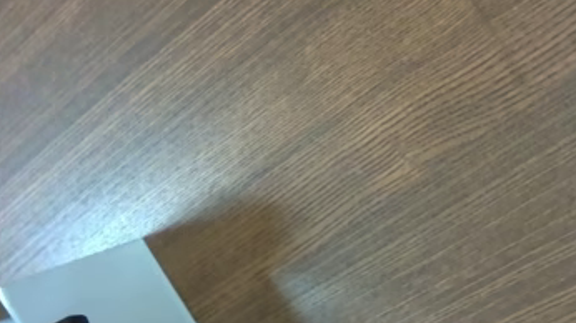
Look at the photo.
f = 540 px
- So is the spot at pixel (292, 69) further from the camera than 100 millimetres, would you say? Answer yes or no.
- Yes
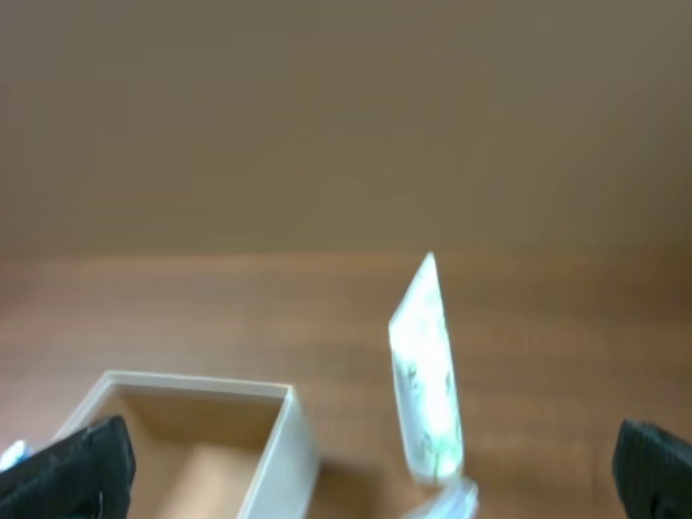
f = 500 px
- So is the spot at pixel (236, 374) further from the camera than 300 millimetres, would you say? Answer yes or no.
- Yes
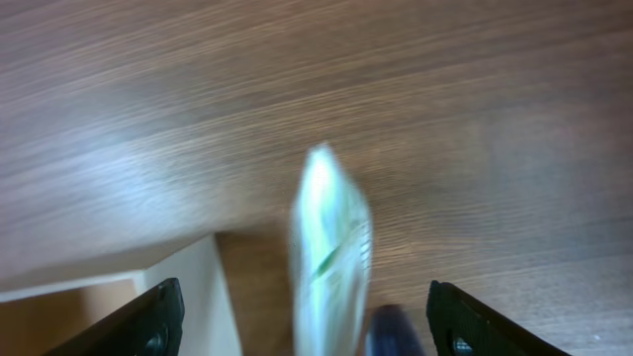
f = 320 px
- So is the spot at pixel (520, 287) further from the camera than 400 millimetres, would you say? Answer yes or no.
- No
